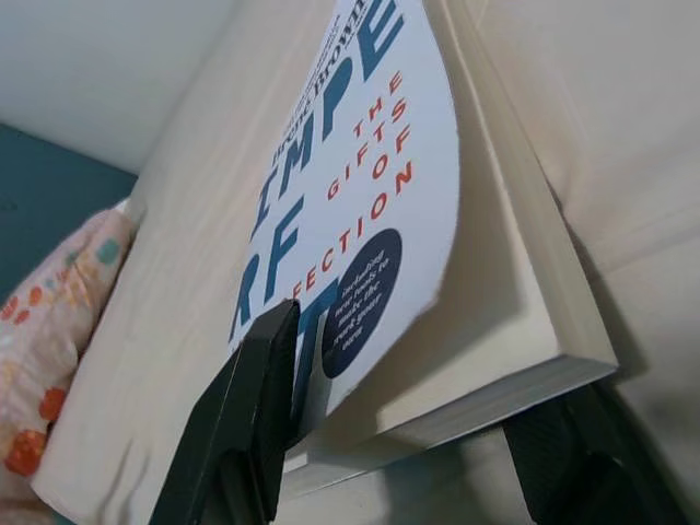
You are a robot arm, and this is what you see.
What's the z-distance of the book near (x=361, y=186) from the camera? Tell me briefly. Roughly 4.8 inches from the viewpoint.
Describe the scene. A paperback with a white cover and blue and red lettering lies on a pale cloth surface, its front cover lifted away from the pages. Two black gripper fingers reach in from the bottom edge, one in front of the cover and one by the lower corner of the book. Floral fabric and a dark teal area are visible on the left.
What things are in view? A paperback book, black gripper fingers, a pale cloth surface, floral fabric and a dark teal area.
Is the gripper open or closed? Open
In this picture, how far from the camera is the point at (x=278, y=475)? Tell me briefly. About 3.1 inches.
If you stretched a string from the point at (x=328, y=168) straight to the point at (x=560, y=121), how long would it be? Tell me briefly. They're about 3.1 inches apart.
